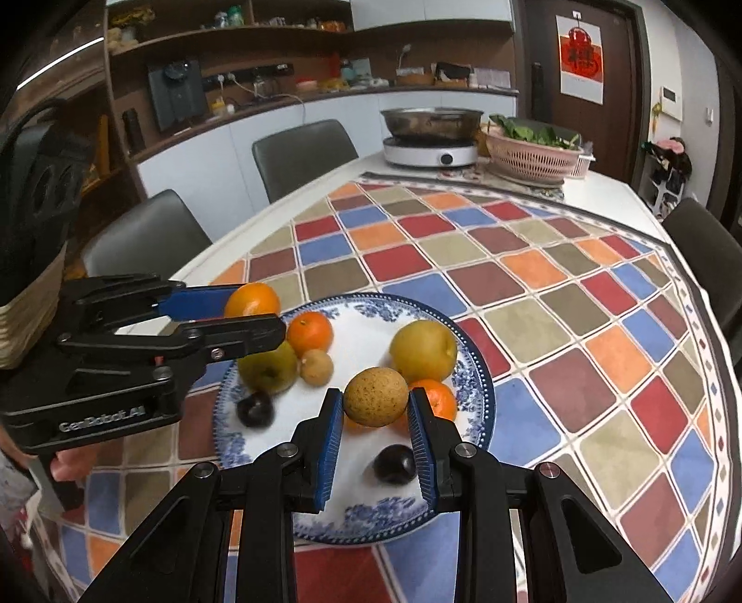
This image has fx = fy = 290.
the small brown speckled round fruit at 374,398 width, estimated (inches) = 1.1
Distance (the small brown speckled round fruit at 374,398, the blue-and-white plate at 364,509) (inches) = 3.5
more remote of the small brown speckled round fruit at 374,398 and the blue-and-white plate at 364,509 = blue-and-white plate
